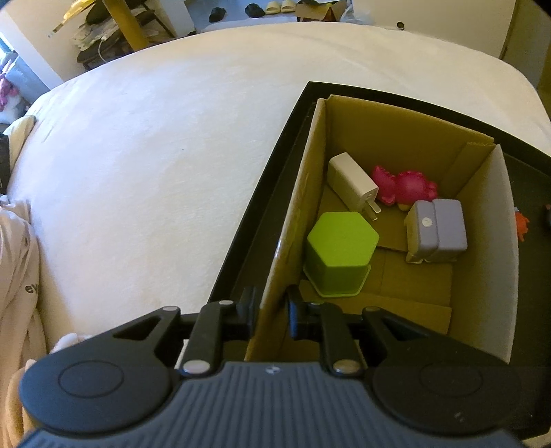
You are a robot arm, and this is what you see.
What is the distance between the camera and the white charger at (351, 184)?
Its depth is about 0.19 m.
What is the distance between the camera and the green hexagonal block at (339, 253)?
Its depth is about 0.16 m.
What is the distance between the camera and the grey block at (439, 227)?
Its depth is about 0.16 m.
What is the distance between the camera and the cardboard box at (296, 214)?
Its depth is about 0.14 m.
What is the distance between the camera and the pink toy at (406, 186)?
Its depth is about 0.19 m.
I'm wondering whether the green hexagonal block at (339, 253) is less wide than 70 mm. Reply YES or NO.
YES
